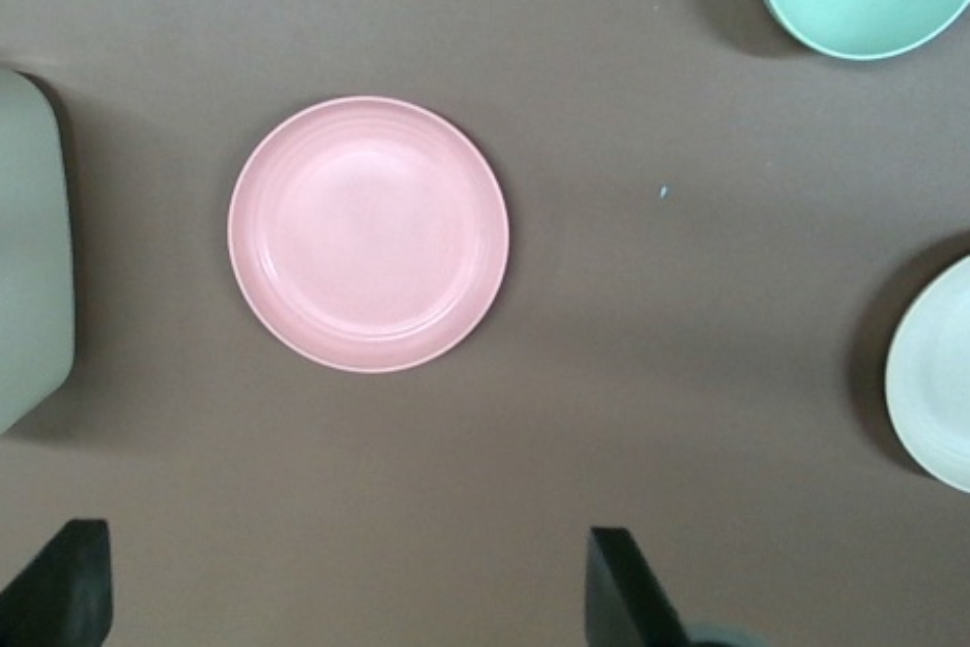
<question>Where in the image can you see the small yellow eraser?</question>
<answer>no small yellow eraser in this image</answer>
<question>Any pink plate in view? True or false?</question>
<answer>true</answer>
